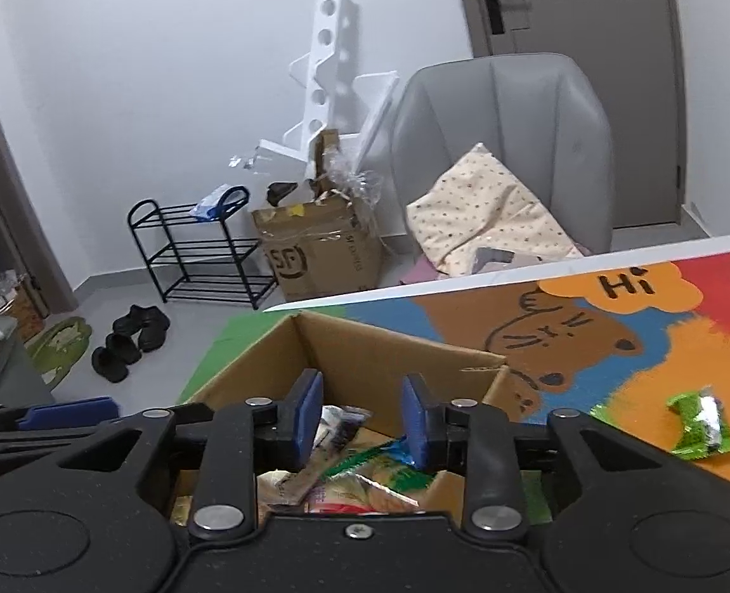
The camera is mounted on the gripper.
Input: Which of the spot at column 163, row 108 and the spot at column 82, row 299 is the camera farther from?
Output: spot at column 82, row 299
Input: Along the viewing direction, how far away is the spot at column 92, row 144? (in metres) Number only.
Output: 2.07
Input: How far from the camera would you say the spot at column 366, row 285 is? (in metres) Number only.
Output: 1.87
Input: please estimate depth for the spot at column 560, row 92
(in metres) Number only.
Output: 0.85
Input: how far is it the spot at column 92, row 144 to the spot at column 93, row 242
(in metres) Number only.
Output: 0.61
